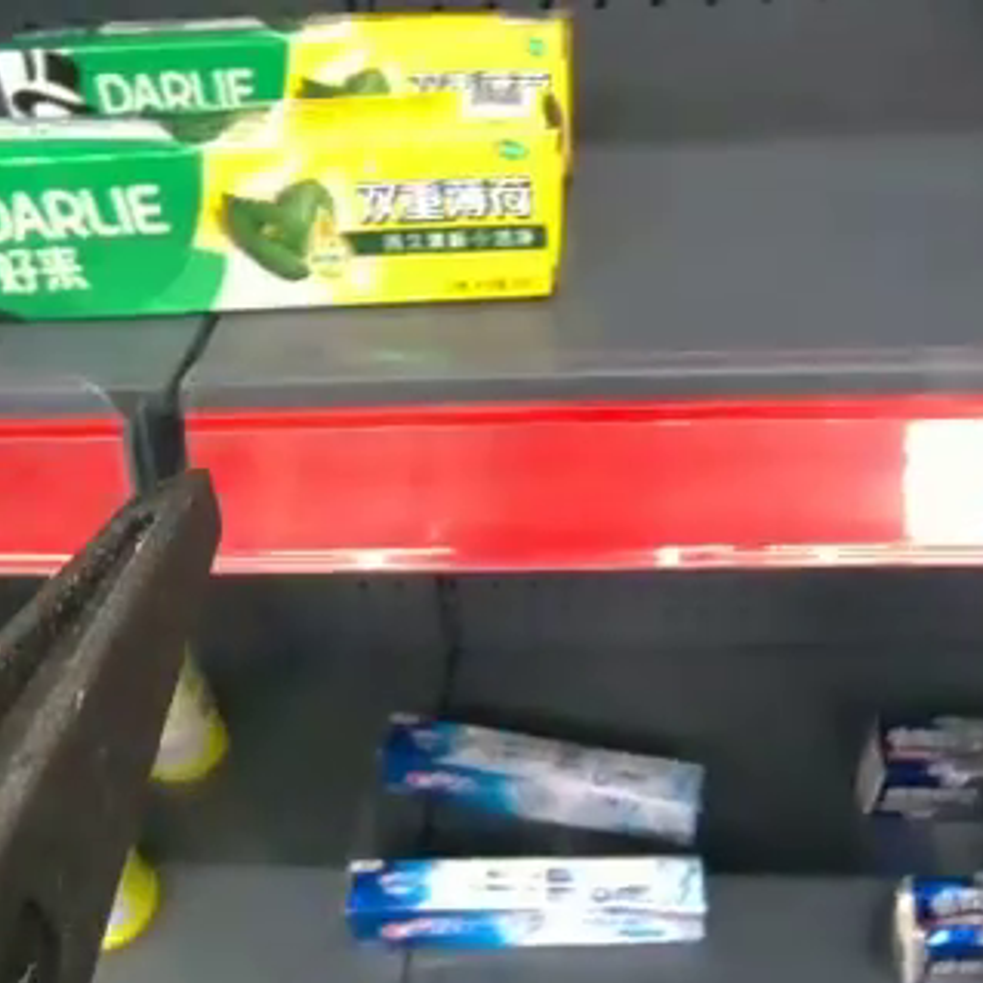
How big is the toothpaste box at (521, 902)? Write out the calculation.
True size ≈ 19.1 cm
Edges: (349, 902), (704, 902)
Size in pixels = 704 − 349 = 355 px
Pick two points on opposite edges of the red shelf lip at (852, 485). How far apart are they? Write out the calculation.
True size ≈ 4.0 cm
Edges: (851, 398), (853, 564)
Size in pixels = √((853 − 851)² + (564 − 398)²) = 166 px
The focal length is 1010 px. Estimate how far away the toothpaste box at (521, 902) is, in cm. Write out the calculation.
Depth = focal length × true size ÷ size in pixels = 1010 × 19.1 ÷ 355 = 54.3 cm
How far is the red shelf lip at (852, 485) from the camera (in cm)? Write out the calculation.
Depth = focal length × true size ÷ size in pixels = 1010 × 4.0 ÷ 166 = 24.3 cm
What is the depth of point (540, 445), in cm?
24.7
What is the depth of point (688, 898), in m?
0.541
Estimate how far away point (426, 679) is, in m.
0.670
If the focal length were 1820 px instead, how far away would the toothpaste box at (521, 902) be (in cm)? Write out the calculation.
Depth = focal length × true size ÷ size in pixels = 1820 × 19.1 ÷ 355 = 97.9 cm
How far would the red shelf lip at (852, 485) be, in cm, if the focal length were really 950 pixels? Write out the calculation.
Depth = focal length × true size ÷ size in pixels = 950 × 4.0 ÷ 166 = 22.9 cm
